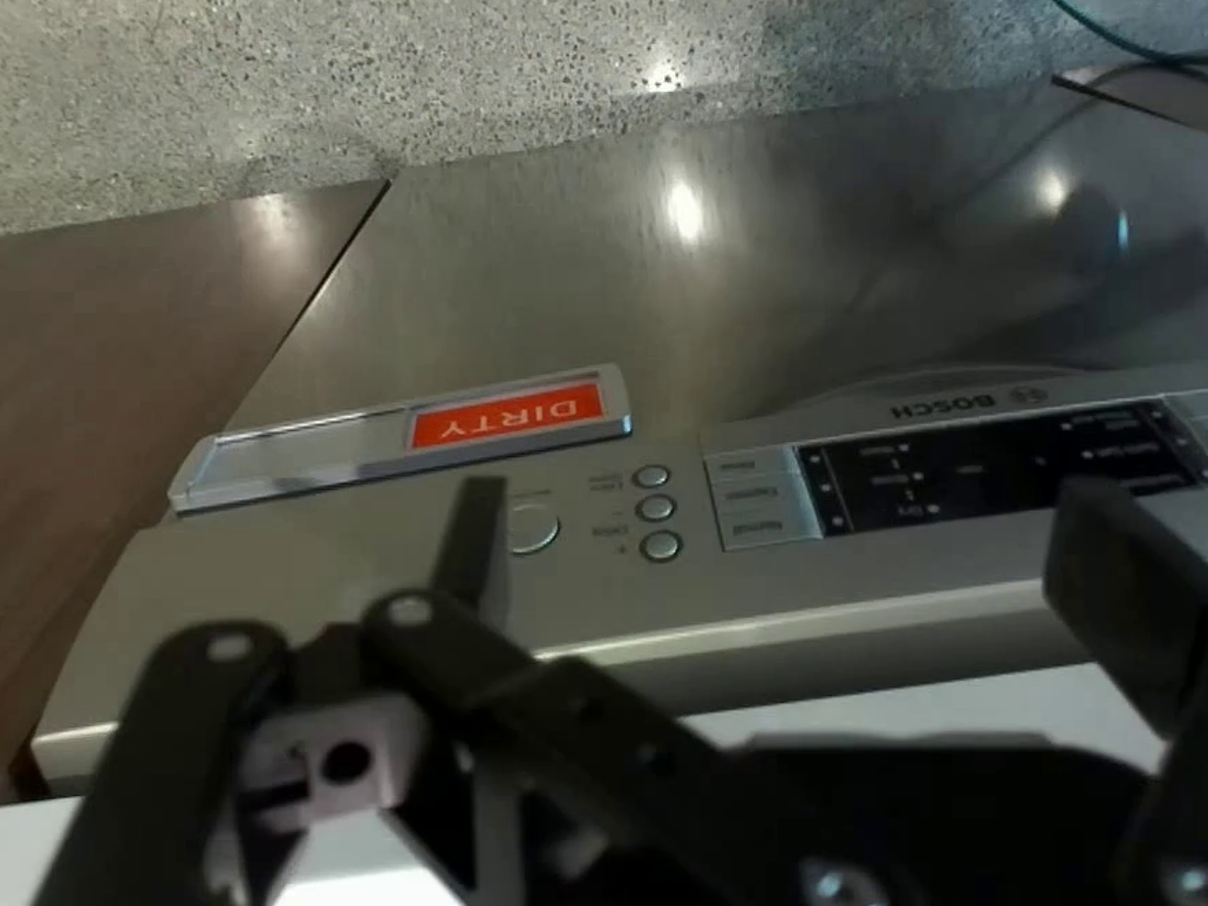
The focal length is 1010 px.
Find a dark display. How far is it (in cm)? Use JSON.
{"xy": [984, 468], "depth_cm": 31.2}
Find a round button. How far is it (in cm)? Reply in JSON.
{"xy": [533, 523], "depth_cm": 31.9}
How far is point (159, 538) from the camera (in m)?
0.358
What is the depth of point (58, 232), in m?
0.932
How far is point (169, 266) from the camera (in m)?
0.766
